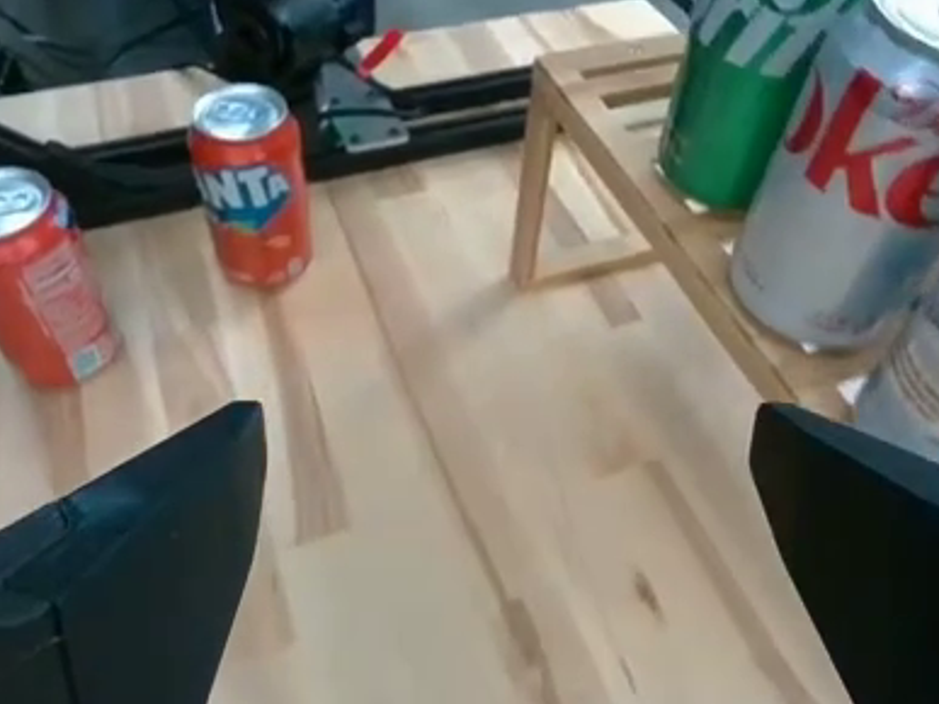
Query: A laser rangefinder at the camera fires one pulse that strikes both the orange can at x=248, y=146 and the silver cola can at x=937, y=74. Does the reflection off the orange can at x=248, y=146 come back later?
Result: yes
Query: If the image were flipped horizontally, which would be further left, the silver cola can at x=937, y=74 or the orange can at x=248, y=146?
Result: the silver cola can
Query: If the silver cola can at x=937, y=74 is going to bump into the orange can at x=248, y=146 by moving sideways, it has to move which way in the picture, right or left?
Result: left
Query: Dragging both straight at the camera, does the orange can at x=248, y=146 reach it before the silver cola can at x=937, y=74?
Result: no
